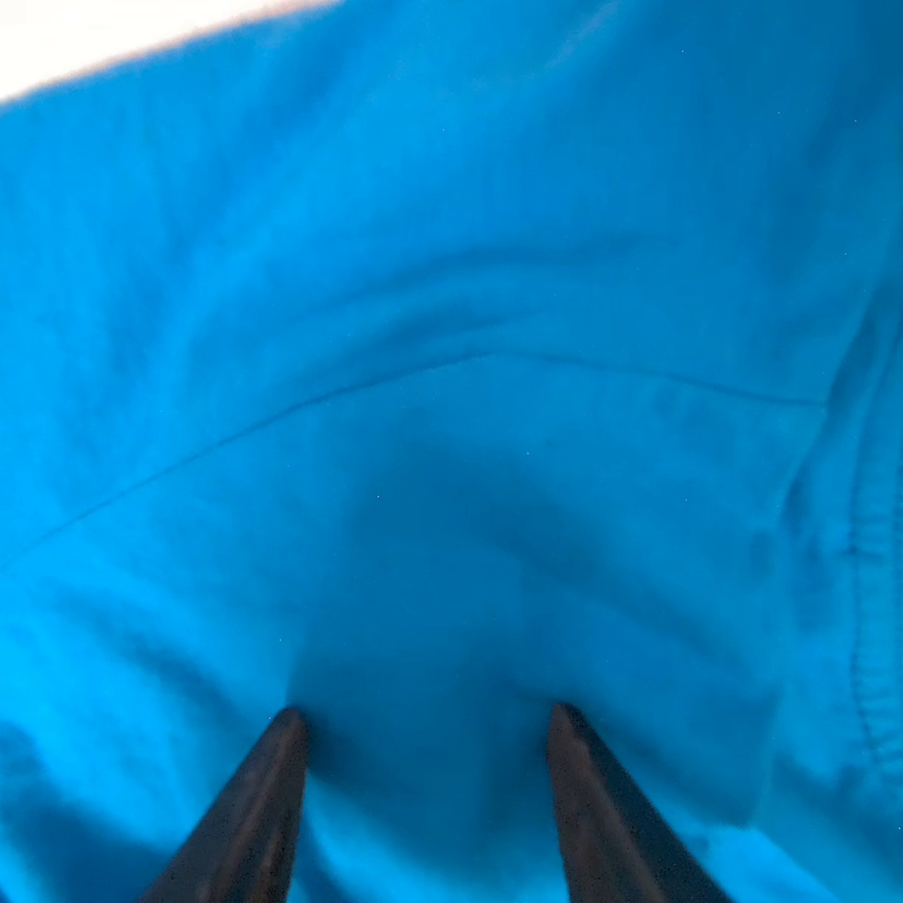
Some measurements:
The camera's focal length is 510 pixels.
Looking at this wrist-camera photo, should the end effector go up or down to be pointed right at the stitched hem at (876,625)?
A: down
B: up
Answer: B
what's the side-to-side gap from the fingers to the stitched hem at (876,625)
A: 0.083m right
B: 0.083m left
Answer: A
What's the forward offset of the stitched hem at (876,625) from the fingertips along the tool axis, in m?
Answer: 0.005m.
